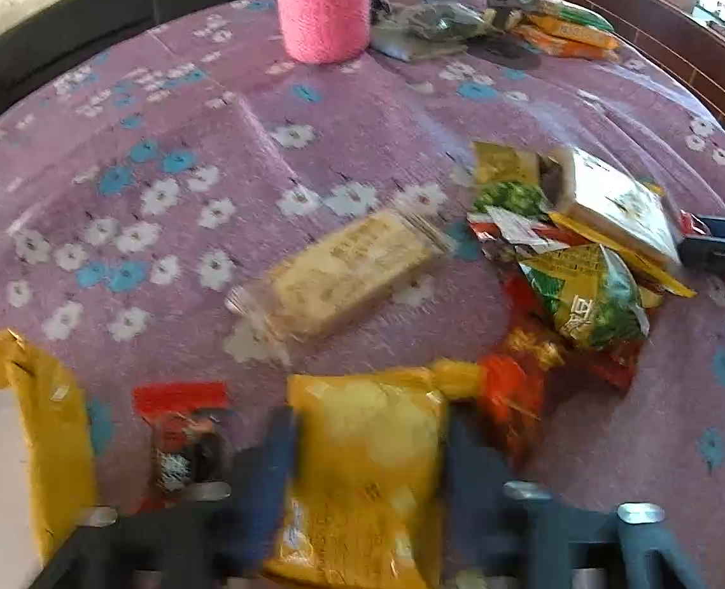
Along the viewing direction, how far away is the point at x=267, y=547 (millimeters)? A rough figure will do.
Answer:
66 millimeters or so.
Find which of the point at x=61, y=221 and the point at x=564, y=46 lies farther from the camera.
Answer:
The point at x=564, y=46 is deeper.
I'd like the distance from the camera to the point at x=414, y=219. Use millimeters. A rough figure will do.
Answer:
Looks like 187 millimeters.
Distance between the point at x=564, y=46 and the point at x=326, y=176 please
Use millimeters. A rough figure will do.
Answer:
About 326 millimeters, straight-line.
how far away is the point at x=230, y=560 from the camera in this shot
Use millimeters. A rough figure will do.
Answer:
Somewhere near 62 millimeters.
